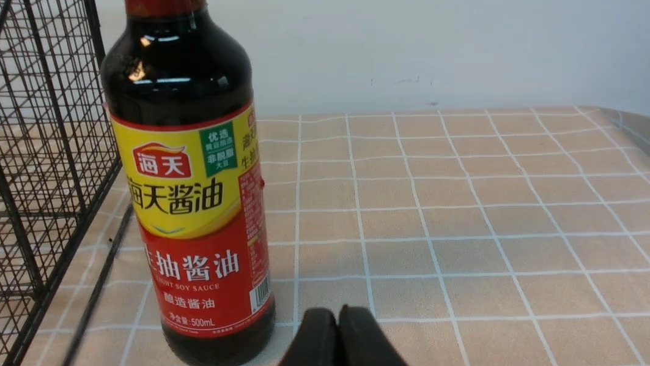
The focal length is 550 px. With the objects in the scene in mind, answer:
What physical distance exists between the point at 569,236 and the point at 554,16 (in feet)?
0.826

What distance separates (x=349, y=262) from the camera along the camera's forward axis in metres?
0.392

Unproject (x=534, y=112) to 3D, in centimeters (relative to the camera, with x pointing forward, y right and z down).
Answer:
(58.8, 21.9, -7.3)

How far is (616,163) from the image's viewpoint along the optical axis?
1.629 ft

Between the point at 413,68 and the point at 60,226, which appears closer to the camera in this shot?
the point at 60,226

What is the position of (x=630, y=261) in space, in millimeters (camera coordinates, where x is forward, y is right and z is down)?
(385, 210, 54)

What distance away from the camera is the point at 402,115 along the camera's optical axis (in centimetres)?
59.2

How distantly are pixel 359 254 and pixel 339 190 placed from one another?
8.7 centimetres

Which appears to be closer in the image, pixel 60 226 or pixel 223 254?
pixel 223 254

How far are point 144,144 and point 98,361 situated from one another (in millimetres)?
171

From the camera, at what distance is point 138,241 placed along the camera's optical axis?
416 millimetres

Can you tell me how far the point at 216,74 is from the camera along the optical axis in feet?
0.700

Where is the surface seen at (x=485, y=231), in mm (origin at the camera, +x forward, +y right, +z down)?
(419, 121, 36)

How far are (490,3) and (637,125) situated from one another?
0.680 ft

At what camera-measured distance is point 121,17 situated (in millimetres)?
546

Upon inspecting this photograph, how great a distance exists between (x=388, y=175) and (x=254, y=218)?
24.5 cm

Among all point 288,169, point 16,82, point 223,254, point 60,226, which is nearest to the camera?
point 223,254

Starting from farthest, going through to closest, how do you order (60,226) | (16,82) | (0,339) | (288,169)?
(16,82)
(288,169)
(60,226)
(0,339)

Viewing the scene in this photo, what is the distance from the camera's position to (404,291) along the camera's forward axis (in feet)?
1.198

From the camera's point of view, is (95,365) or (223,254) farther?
(95,365)

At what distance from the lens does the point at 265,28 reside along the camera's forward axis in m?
0.557

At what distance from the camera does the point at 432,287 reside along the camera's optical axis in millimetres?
368

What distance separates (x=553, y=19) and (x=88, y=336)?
19.60 inches
